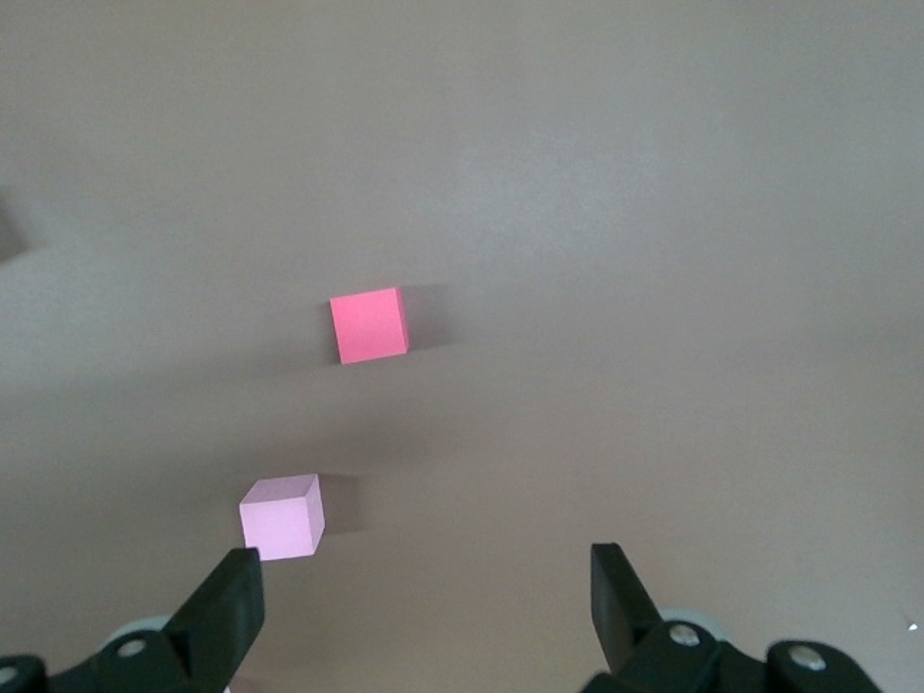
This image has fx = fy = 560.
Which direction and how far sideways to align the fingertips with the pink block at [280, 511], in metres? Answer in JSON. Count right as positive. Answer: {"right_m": -0.158}
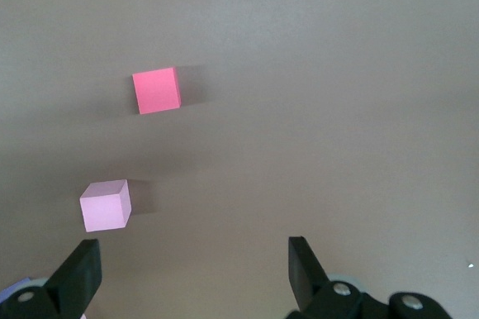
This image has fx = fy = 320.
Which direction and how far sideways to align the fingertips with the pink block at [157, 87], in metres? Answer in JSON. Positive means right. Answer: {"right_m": -0.071}
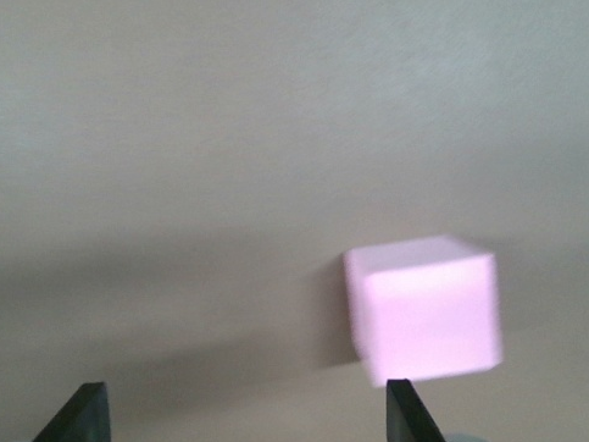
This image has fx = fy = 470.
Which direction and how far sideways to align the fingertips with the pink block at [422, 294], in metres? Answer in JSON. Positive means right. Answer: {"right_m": 0.080}
